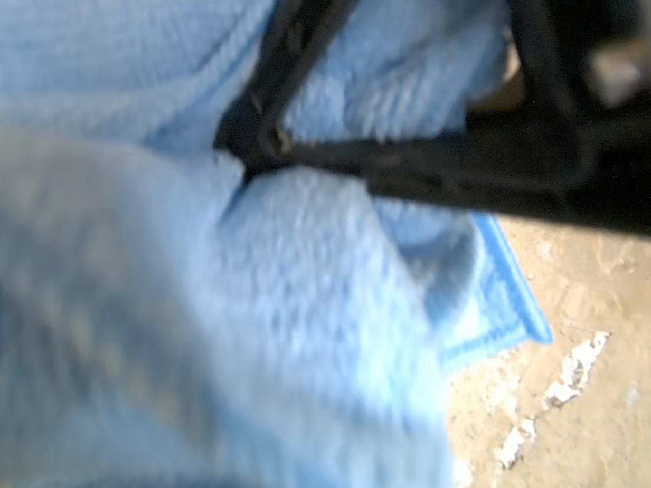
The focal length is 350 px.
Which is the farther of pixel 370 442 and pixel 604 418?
pixel 604 418

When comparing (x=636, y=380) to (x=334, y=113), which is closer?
(x=334, y=113)

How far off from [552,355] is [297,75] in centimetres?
12.6

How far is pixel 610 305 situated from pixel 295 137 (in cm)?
13.8

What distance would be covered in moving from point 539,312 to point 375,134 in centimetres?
10.0

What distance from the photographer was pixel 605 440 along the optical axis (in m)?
0.131

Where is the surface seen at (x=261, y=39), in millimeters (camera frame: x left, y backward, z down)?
(11, -58, -33)

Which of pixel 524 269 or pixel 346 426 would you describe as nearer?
pixel 346 426

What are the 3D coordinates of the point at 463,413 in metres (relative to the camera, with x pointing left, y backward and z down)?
(-0.043, -0.120, 0.050)

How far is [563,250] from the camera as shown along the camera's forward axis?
13.9 centimetres

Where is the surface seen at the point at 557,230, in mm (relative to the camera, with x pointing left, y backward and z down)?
(-87, -140, -5)

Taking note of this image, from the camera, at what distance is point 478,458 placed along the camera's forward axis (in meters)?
0.119

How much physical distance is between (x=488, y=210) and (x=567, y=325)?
10.2 cm

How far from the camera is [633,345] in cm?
14.0

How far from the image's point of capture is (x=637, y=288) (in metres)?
0.145

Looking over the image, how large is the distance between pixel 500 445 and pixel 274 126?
117 mm

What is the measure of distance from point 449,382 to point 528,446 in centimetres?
3.3

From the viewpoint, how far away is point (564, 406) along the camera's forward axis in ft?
0.424

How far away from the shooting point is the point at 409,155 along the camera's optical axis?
61 millimetres

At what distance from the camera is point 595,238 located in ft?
0.471

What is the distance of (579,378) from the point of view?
0.435 ft
